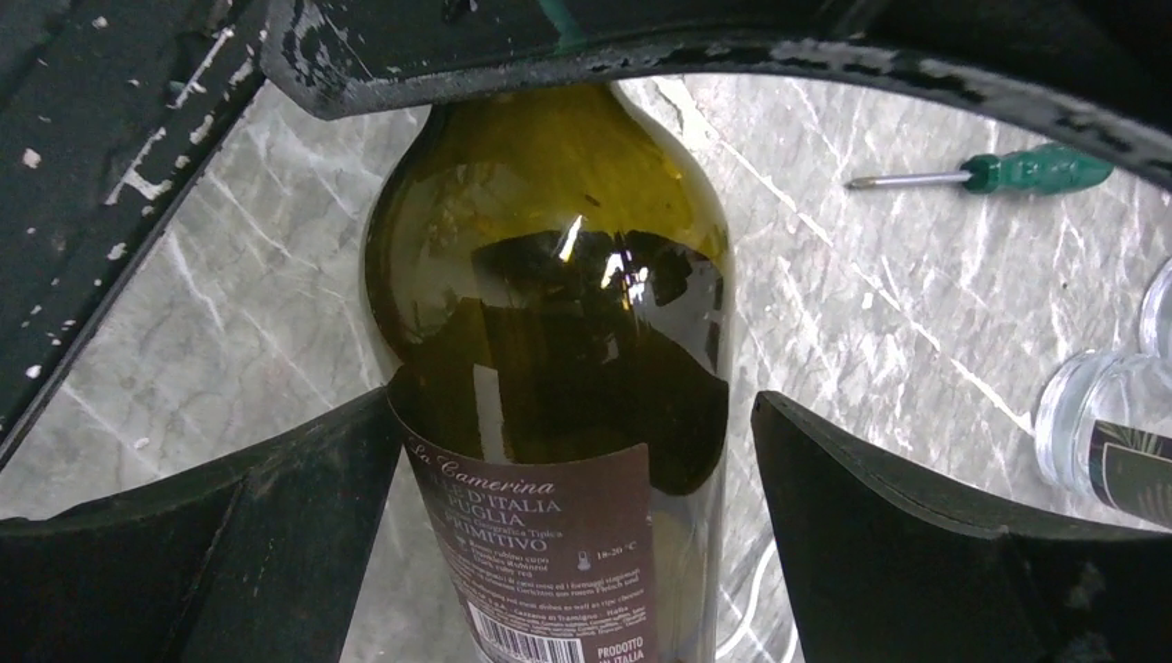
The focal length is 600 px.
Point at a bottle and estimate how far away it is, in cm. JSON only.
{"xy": [1104, 413], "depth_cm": 33.2}
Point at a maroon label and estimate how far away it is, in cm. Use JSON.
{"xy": [543, 525], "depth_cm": 11.0}
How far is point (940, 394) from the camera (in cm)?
32.6
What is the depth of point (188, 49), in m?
0.17
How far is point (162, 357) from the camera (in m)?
0.18
